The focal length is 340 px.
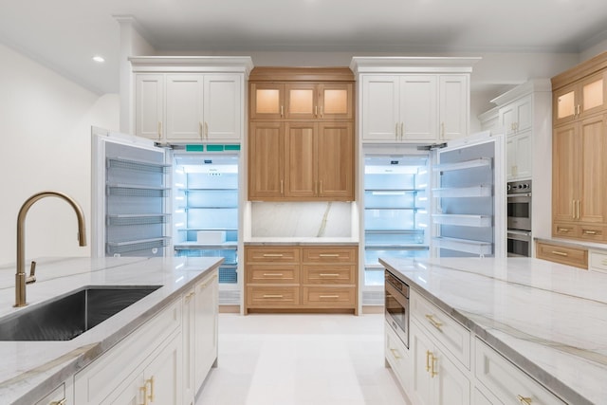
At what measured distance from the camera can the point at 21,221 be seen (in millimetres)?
1257

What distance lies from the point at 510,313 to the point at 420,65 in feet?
11.0

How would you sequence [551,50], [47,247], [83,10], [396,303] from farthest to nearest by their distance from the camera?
1. [47,247]
2. [551,50]
3. [83,10]
4. [396,303]

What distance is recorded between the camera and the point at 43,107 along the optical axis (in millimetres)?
5070

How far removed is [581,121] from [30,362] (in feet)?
15.7

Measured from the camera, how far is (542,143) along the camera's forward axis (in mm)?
4113

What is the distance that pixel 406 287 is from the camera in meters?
2.06

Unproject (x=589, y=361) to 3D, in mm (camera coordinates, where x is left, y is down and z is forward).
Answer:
(-717, 399, 862)

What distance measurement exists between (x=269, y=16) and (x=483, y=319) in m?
3.63

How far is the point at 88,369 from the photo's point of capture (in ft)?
3.27

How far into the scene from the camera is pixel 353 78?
13.4ft

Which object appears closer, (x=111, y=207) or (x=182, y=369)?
(x=182, y=369)

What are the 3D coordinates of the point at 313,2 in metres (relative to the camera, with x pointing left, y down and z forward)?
(-0.10, -2.01, 3.46)

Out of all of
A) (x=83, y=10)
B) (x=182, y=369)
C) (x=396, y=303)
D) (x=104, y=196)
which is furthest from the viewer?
(x=83, y=10)

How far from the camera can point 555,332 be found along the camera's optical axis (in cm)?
105

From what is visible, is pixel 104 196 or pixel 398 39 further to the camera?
pixel 398 39

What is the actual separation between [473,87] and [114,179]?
15.0 ft

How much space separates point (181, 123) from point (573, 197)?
4.47m

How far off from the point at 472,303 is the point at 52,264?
246 centimetres

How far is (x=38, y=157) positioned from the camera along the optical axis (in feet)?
16.5

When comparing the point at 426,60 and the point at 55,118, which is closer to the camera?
the point at 426,60

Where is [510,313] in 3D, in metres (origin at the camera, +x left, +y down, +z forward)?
(-0.75, 0.40, 1.24)

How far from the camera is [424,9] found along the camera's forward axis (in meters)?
3.57
